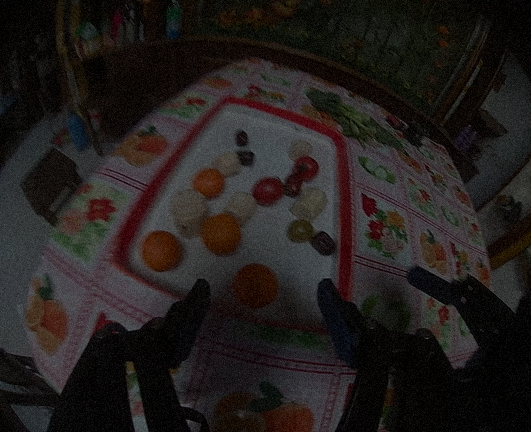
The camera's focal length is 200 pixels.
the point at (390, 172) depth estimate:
318 mm
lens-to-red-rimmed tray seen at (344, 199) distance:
227 mm
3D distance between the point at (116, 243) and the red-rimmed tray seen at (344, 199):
239 mm
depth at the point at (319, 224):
224 mm
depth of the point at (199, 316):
93 mm
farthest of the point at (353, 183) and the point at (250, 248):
the point at (353, 183)
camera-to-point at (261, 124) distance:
297 mm
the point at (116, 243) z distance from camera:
137 mm
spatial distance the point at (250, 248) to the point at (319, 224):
85 mm
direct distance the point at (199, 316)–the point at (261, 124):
295 mm
